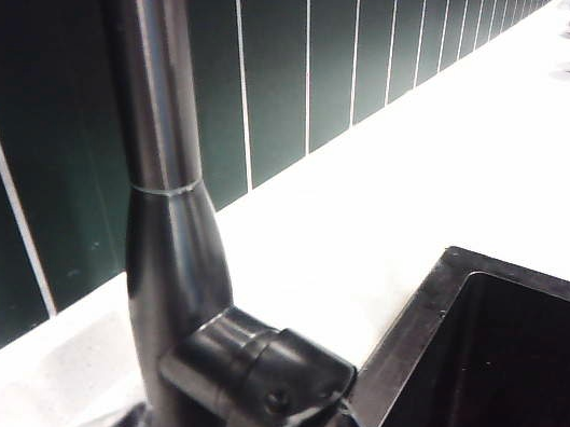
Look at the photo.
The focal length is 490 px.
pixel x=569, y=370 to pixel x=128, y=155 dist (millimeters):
335
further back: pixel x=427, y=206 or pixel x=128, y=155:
pixel x=427, y=206
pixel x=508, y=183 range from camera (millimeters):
486
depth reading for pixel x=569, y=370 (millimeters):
341
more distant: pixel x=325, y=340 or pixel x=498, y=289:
pixel x=498, y=289
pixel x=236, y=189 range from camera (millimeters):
339
